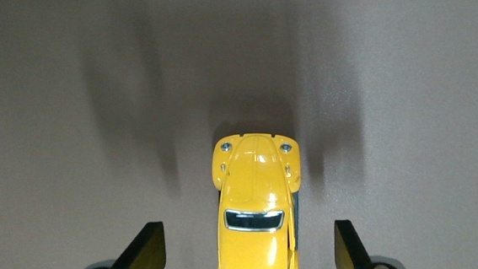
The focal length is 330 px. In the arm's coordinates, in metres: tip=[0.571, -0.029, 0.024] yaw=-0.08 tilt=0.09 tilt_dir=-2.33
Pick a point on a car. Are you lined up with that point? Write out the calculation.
Car: pixel (255, 226)
Going straight down, the gripper lands at: (250, 228)
Error right in the picture ≈ 0.004 m
Error up in the picture ≈ 0.011 m
Picture right, in the arm's axes = (cos(yaw), sin(yaw)) = (cos(-0.08), sin(-0.08)) = (0.997, -0.080)
Picture up, in the arm's axes = (-sin(yaw), cos(yaw)) = (0.080, 0.997)
Move = error right × picture right + error up × picture up = 0.004 × (0.997, -0.080) + 0.011 × (0.080, 0.997) = (0.005, 0.011) m
Goal = tip + move = (0.571, -0.029) + (0.005, 0.011) = (0.576, -0.018) m
Length of the move = √(0.005² + 0.011²) = 0.012 m
Lined up (within 0.02 m)? 0.012 < 0.02, so yes
